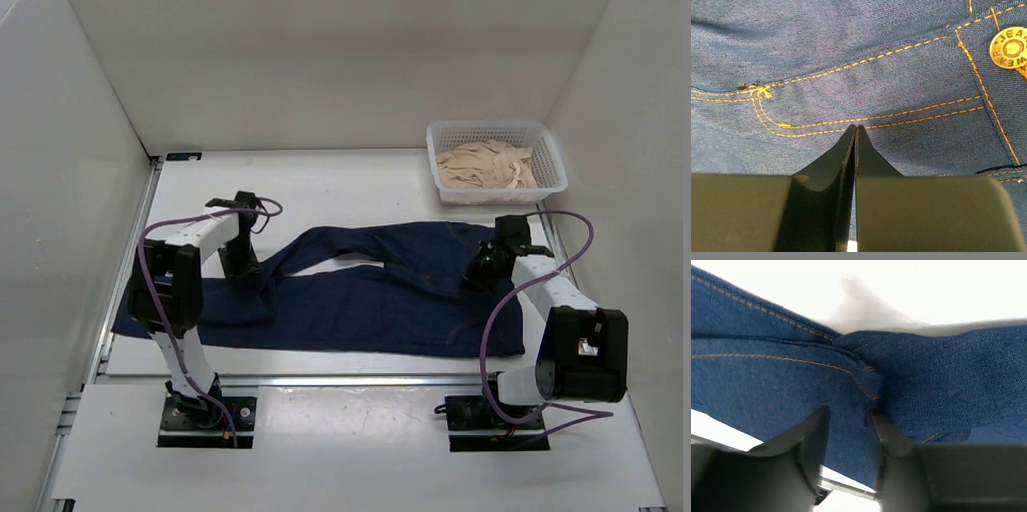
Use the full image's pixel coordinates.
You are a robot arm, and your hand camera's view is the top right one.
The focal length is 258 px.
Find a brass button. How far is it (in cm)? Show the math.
Location: (1013, 48)
Endpoints: (1013, 26), (1013, 69)
Size in pixels = 69 - 26 = 43 px
Actual size ~ 2.0 cm
Distance = focal length * actual size / size in pixels = 258 * 2.0 / 43 = 12.0 cm
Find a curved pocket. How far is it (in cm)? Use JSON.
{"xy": [873, 97], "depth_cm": 15.6}
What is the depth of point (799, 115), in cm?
17.9
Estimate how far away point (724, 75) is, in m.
0.172
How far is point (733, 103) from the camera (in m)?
0.181
